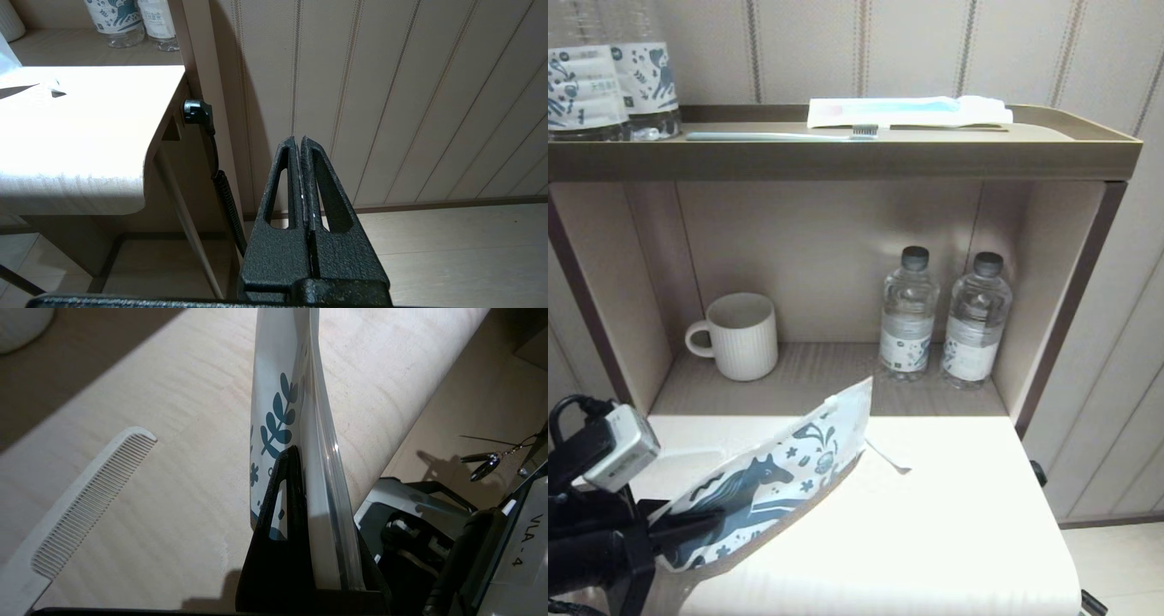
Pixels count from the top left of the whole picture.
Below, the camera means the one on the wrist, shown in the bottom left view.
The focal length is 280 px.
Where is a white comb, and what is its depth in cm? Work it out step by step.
Pixel: (86, 504)
Edges: (52, 507), (88, 534)
Span in pixels = √((88 − 52)² + (534 − 507)²) = 45 px
Real span ≈ 2.8 cm
Depth = focal length × real span ÷ span in pixels = 280 × 2.8 ÷ 45 = 17.4 cm
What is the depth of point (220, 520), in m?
0.173
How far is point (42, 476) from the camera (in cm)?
17.6
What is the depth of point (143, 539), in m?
0.166
